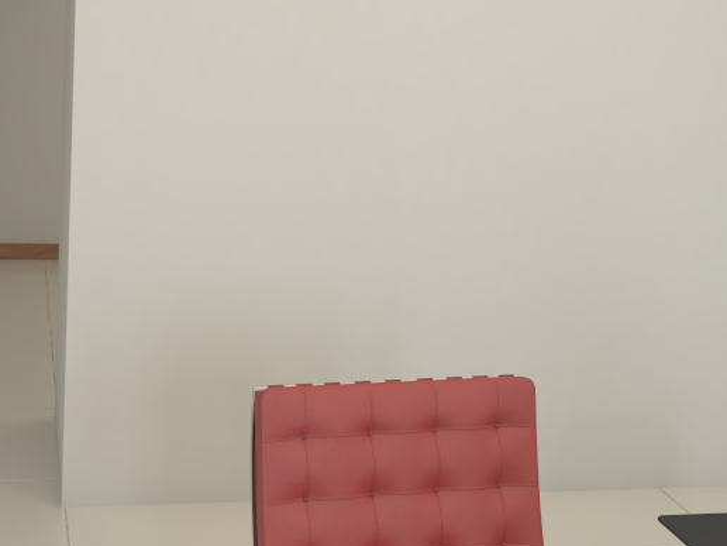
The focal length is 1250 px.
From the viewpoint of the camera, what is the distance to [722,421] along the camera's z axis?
4670 mm

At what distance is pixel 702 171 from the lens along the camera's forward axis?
441 cm

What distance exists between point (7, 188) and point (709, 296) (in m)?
4.23

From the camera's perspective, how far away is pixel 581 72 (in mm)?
4206

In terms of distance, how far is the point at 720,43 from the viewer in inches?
170

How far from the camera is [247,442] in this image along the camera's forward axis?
4207 millimetres

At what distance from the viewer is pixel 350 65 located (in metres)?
3.99

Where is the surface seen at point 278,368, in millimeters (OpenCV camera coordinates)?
(-284, 314, 4170)

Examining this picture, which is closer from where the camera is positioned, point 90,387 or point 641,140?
point 90,387

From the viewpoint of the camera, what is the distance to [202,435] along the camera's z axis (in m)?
4.16

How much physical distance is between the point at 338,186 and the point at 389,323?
503mm

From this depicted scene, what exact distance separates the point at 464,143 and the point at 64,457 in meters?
1.66

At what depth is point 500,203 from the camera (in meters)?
4.24

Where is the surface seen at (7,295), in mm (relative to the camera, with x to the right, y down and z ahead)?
(-1871, 124, 6480)

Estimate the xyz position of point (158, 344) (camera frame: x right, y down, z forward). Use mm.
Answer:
(-664, 233, 4041)

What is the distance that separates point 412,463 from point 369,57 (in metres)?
1.52

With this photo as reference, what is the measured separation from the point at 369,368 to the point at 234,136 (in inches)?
36.3

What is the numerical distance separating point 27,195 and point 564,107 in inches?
156

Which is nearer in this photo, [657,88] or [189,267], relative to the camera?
[189,267]

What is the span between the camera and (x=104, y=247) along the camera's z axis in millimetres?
3918
